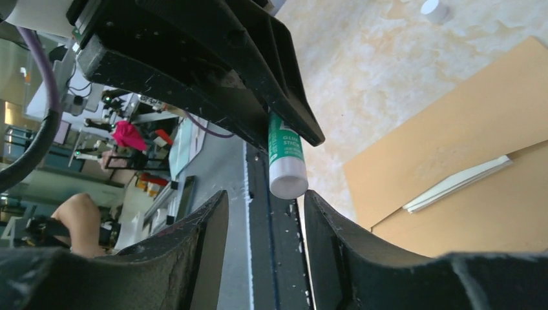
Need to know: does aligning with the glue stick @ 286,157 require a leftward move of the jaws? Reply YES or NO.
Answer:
NO
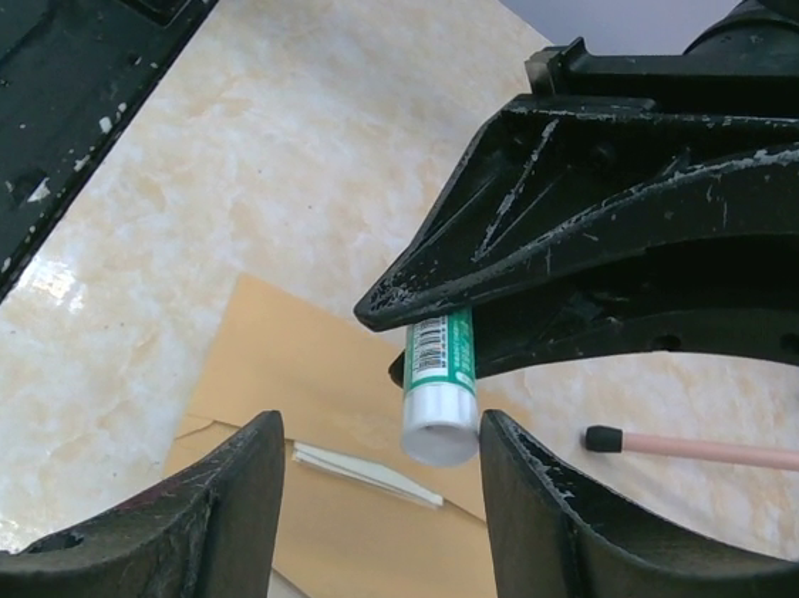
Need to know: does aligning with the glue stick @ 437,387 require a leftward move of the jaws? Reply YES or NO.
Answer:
NO
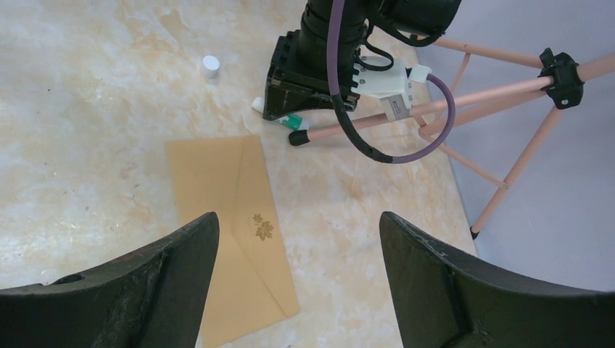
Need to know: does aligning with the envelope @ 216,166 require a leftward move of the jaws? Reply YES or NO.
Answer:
YES
